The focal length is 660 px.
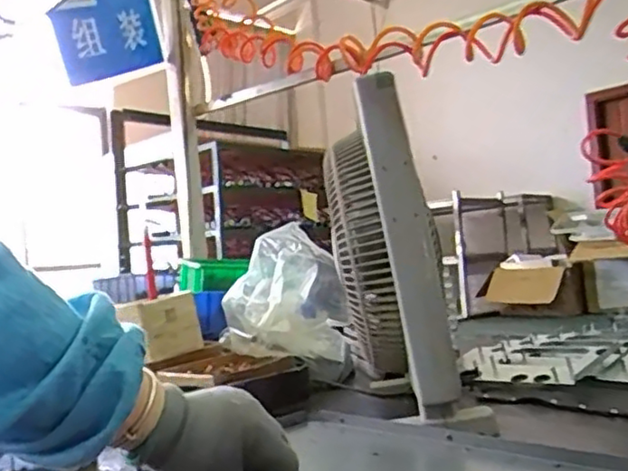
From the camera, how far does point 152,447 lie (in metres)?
0.46

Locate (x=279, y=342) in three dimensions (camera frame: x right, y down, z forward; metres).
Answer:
(-0.056, 0.173, 1.068)

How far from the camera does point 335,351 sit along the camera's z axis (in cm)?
108.6

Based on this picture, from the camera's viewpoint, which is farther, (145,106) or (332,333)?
(145,106)

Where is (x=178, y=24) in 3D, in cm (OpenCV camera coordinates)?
(-31.5, -49.0, 153.7)

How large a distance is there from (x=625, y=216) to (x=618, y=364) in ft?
0.75

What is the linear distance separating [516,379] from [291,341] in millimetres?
354

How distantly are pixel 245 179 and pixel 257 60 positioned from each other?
0.94 metres

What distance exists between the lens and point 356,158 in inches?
32.06

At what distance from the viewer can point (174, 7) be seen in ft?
5.07

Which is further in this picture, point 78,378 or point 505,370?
point 505,370

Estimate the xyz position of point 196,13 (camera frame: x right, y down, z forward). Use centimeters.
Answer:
(-27.1, -51.3, 152.5)

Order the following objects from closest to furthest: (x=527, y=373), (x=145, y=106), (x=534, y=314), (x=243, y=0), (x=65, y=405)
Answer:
(x=65, y=405), (x=527, y=373), (x=243, y=0), (x=534, y=314), (x=145, y=106)

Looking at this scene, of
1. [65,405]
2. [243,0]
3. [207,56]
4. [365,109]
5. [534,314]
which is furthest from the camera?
[534,314]

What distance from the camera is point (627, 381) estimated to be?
94.2cm

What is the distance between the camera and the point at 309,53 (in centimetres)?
115.1

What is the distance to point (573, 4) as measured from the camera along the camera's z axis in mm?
892

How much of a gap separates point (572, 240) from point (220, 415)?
5.486ft

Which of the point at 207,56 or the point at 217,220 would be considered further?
the point at 217,220

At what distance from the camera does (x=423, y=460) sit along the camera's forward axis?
0.68 metres

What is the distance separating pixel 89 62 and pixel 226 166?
1.04m

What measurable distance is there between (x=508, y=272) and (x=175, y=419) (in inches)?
68.87

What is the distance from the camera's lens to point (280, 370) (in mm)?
1038
